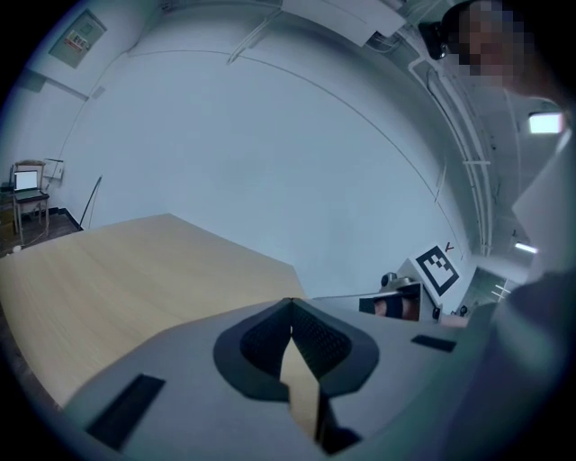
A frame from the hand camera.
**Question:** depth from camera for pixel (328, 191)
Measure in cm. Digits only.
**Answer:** 92.7

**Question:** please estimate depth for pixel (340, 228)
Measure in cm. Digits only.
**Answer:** 100.1

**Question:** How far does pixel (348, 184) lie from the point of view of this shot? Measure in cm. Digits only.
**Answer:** 94.0

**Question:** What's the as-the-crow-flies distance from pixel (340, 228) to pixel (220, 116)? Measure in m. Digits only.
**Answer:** 1.185

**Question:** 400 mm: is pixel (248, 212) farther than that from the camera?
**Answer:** yes

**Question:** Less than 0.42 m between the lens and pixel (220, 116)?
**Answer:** no

